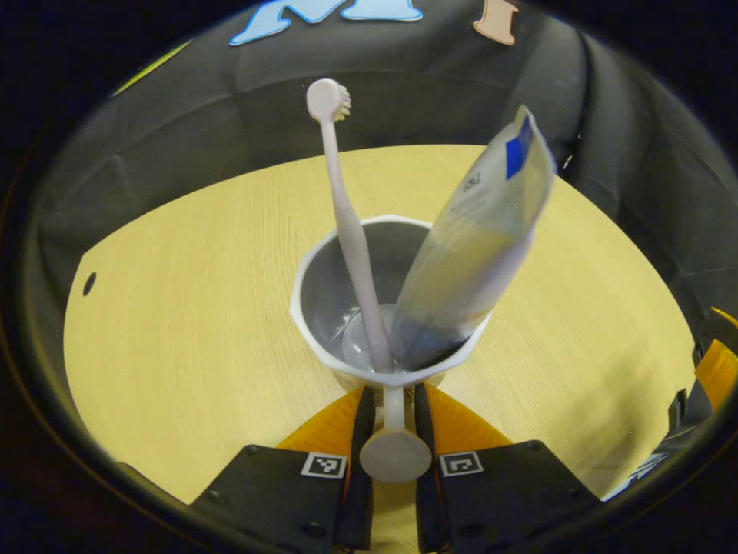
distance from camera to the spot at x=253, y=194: 31.5 cm.
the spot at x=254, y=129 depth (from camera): 37.9 cm.
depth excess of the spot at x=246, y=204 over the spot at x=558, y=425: 17.8 cm.
